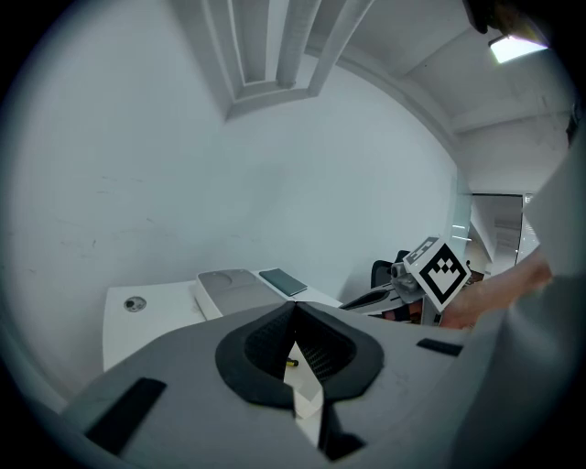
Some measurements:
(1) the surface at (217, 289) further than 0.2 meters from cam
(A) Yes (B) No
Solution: A
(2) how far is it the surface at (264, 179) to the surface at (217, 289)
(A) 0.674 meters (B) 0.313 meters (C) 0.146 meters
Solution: A
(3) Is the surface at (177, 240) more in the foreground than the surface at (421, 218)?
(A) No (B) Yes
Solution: B
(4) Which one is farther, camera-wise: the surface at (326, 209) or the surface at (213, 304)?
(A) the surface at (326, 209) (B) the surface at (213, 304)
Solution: A
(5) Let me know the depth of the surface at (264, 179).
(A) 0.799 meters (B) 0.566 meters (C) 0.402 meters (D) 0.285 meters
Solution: A
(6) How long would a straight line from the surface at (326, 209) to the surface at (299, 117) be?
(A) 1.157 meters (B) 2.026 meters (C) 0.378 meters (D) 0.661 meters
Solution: D
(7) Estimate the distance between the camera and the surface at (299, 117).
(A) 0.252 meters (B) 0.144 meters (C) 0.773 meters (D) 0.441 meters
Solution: C
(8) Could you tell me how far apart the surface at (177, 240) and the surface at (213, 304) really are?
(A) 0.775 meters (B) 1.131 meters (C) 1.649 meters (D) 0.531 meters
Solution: D
